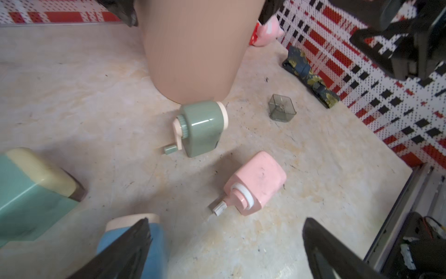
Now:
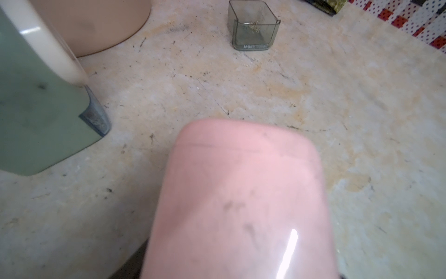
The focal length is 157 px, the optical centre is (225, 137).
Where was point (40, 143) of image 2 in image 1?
[204, 147]
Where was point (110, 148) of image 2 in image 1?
[215, 154]
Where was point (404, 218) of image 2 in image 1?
[334, 219]
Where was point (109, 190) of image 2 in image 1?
[216, 171]
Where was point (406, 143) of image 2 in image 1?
[346, 189]
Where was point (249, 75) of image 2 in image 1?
[276, 135]
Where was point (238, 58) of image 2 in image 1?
[271, 124]
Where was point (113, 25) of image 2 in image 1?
[218, 96]
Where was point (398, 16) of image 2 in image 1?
[369, 115]
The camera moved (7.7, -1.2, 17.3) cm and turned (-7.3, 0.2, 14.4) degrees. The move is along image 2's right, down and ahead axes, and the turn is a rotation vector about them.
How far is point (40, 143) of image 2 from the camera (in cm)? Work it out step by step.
In image 1: (204, 147)
Lens distortion: small
With the camera's turn undone = (204, 147) rotated by (7.3, -0.2, -14.4) degrees = (204, 132)
Shift in x = 204 − 40 = 164 px
Pixels from centre = 204 − 225 = -21 px
Depth = (focal length × move right − pixels from centre × move ahead) / shift = (157 × 7.7 − (-21) × 17.3) / 164 = (1208.9 − (-363.3)) / 164 = 1572.2 / 164 = 9.6 cm
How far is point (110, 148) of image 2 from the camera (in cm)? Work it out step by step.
In image 1: (215, 154)
Lens distortion: small
With the camera's turn undone = (215, 154) rotated by (7.3, -0.2, -14.4) degrees = (217, 136)
Shift in x = 217 − 110 = 107 px
Pixels from centre = 217 − 225 = -8 px
Depth = (focal length × move right − pixels from centre × move ahead) / shift = (157 × 7.7 − (-8) × 17.3) / 107 = (1208.9 − (-138.4)) / 107 = 1347.3 / 107 = 12.6 cm
